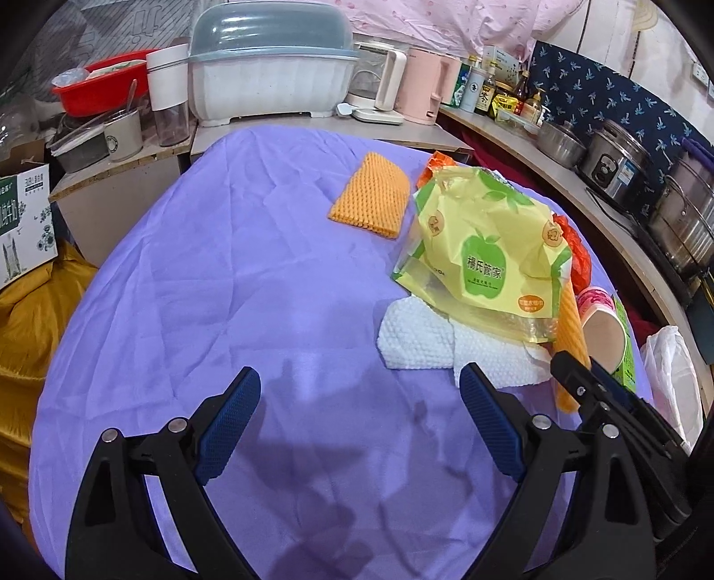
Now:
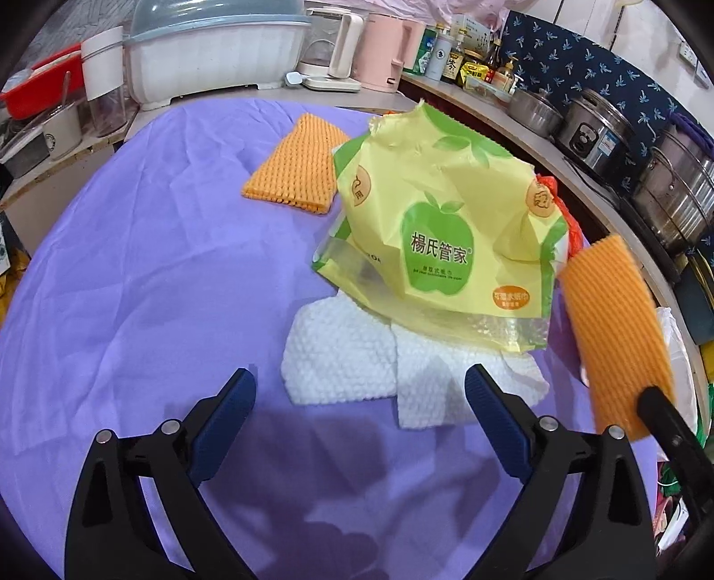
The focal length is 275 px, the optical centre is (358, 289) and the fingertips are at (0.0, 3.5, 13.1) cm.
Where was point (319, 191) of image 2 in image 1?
[391, 220]
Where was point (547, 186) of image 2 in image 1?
[559, 223]
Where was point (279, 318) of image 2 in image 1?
[370, 310]
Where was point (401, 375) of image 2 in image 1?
[456, 352]
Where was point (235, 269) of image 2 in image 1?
[334, 274]
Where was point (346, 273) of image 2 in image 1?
[418, 282]
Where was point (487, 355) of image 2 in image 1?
[513, 344]
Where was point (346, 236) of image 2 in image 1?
[419, 256]
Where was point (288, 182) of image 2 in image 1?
[367, 211]
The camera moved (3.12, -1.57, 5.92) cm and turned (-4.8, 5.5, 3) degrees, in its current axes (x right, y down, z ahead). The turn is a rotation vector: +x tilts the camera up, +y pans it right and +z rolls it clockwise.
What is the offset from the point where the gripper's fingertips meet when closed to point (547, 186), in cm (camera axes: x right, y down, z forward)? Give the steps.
Same point in image 1: (559, 223)
Lens distortion: too large to triangulate
Depth by eye ~ 14.2 cm
Right of the camera ~ 12.6 cm
Down from the camera ~ -6.9 cm
From the fingertips = (right, down, depth) - fingertips = (12.6, -6.9, 14.2) - (0.0, 3.5, 13.1) = (12.6, -10.4, 1.1) cm
Would closing now pinch that exact spot? no
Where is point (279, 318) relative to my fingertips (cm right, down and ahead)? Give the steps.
Same point in image 1: (370, 310)
Lens distortion: small
With the camera's turn undone = (370, 310) rotated by (4.8, -5.5, -3) degrees = (344, 287)
Shift in x = 344 - 279 = 65 px
Pixels from centre = 344 - 358 = -14 px
Depth = (focal length * move right - pixels from centre * move ahead) / shift = (275 * 3.12 - (-14) * 5.92) / 65 = (858 - (-82.88)) / 65 = 940.88 / 65 = 14.5 cm
Right of the camera ~ -4.3 cm
Down from the camera ~ 1.6 cm
From the fingertips = (right, down, depth) - fingertips = (-4.3, 1.6, 14.5) - (0.0, 3.5, 13.1) = (-4.3, -1.9, 1.4) cm
Would closing now pinch that exact spot? no
